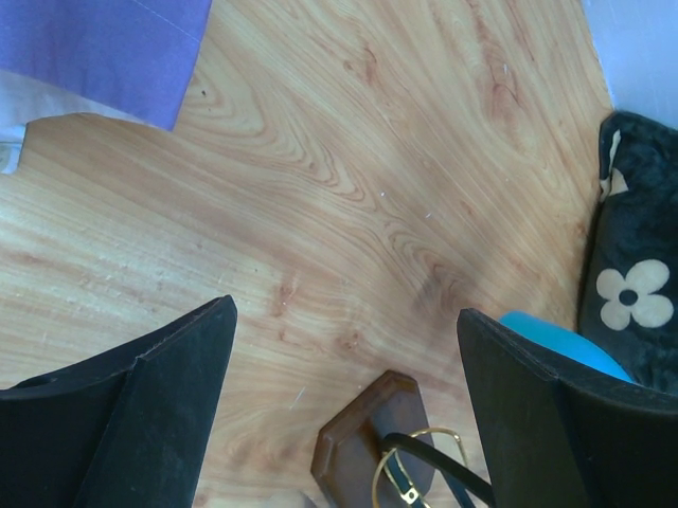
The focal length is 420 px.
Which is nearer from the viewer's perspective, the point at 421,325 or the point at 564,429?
the point at 564,429

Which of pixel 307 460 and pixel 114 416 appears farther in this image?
pixel 307 460

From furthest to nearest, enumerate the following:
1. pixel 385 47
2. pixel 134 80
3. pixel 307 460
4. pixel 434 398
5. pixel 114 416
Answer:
1. pixel 434 398
2. pixel 307 460
3. pixel 385 47
4. pixel 134 80
5. pixel 114 416

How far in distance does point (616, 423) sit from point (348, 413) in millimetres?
347

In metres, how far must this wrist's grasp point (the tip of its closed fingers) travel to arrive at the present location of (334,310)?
0.198

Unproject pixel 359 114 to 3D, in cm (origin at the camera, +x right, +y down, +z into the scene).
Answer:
(1.0, -10.6, 30.5)

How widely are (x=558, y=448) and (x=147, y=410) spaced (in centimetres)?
8.2

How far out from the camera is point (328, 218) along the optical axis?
0.315 metres

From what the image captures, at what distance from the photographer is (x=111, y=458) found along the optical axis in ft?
0.240

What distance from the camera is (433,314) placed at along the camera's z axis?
0.436 m

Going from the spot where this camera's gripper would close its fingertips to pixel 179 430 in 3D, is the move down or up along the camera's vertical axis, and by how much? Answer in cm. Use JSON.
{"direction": "down", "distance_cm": 2.4}

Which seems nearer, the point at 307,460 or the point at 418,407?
the point at 307,460

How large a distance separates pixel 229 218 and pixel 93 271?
0.270ft

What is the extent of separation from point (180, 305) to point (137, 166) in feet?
0.292

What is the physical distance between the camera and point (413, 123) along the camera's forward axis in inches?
13.40

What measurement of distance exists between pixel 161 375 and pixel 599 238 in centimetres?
65.8

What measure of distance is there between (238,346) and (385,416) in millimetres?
180

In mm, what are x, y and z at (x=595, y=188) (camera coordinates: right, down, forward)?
(365, -101, 597)

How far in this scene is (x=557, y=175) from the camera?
516mm

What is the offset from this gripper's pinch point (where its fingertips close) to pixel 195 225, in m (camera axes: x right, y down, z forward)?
(-0.091, -0.038, 0.105)

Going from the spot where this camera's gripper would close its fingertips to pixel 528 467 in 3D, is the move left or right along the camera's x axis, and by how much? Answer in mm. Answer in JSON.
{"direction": "right", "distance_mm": 41}

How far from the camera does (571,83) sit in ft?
1.557

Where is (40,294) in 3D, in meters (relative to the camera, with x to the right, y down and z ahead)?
(-0.159, 0.019, 0.213)

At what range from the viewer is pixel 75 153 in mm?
206

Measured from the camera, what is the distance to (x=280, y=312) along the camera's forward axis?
0.312m

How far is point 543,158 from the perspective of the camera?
484 millimetres

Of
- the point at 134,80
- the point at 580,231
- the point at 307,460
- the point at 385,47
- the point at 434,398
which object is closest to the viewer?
the point at 134,80
